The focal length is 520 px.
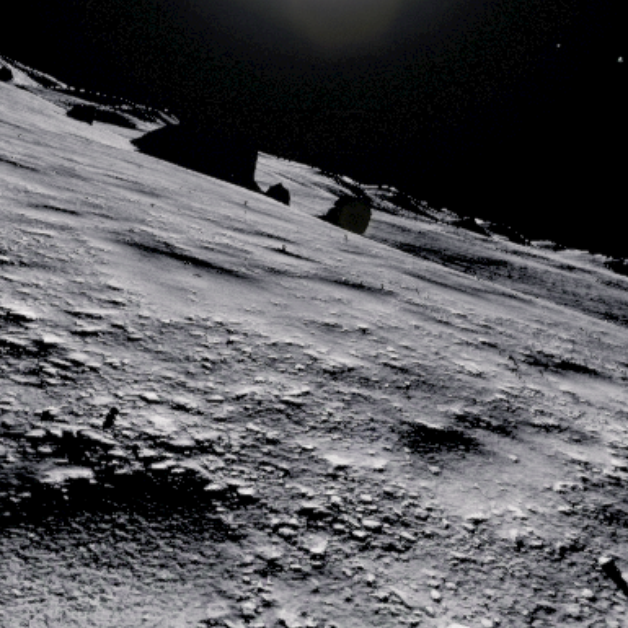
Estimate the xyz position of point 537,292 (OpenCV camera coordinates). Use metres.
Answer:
(26.05, -2.44, 58.49)

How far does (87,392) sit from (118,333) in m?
0.62

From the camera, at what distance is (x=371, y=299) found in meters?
4.80

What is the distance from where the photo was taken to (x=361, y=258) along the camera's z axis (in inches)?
295

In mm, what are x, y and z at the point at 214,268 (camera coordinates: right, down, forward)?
(-779, -362, 4267)

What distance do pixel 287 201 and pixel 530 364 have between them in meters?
29.3

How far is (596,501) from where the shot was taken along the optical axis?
2.02 m

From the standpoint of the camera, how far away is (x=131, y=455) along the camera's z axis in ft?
5.26

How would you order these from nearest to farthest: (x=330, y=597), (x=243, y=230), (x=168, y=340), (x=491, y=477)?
1. (x=330, y=597)
2. (x=491, y=477)
3. (x=168, y=340)
4. (x=243, y=230)

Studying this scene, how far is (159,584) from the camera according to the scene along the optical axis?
117 centimetres

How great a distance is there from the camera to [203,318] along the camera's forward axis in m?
2.99

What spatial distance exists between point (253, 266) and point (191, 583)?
371 cm

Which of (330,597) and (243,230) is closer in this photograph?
(330,597)

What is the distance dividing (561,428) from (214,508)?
2088 mm

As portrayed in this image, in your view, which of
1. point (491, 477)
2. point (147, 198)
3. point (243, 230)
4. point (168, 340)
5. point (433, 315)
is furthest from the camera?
point (147, 198)

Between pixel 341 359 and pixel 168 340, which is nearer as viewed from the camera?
pixel 168 340

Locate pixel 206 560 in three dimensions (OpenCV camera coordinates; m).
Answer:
(-0.25, 0.59, 1.27)

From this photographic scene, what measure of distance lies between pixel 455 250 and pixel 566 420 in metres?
72.0

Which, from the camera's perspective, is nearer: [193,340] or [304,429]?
[304,429]

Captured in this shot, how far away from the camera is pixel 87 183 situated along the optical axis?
7.02 m

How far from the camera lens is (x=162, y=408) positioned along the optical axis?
1.92 metres

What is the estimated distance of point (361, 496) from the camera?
5.49 ft

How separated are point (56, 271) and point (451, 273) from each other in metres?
7.10
